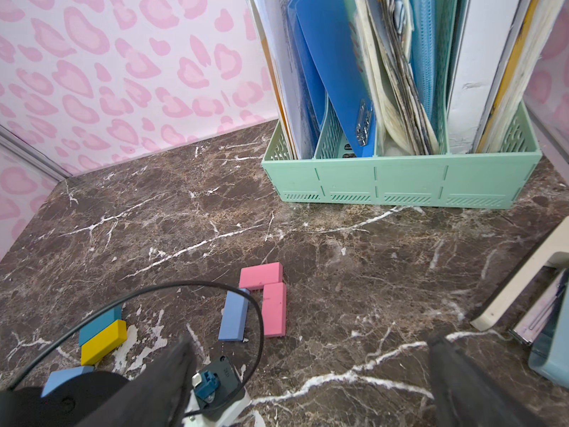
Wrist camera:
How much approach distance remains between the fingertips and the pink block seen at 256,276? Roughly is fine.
205 millimeters
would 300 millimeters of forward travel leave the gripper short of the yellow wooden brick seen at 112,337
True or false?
False
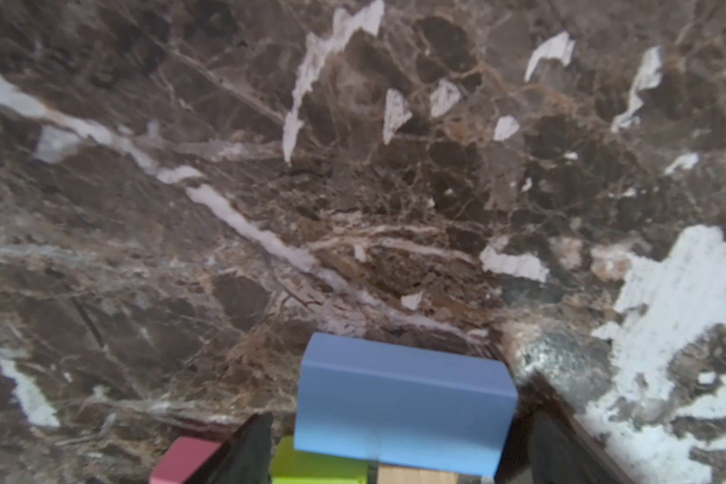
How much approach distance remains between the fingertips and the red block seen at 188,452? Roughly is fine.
5 millimeters
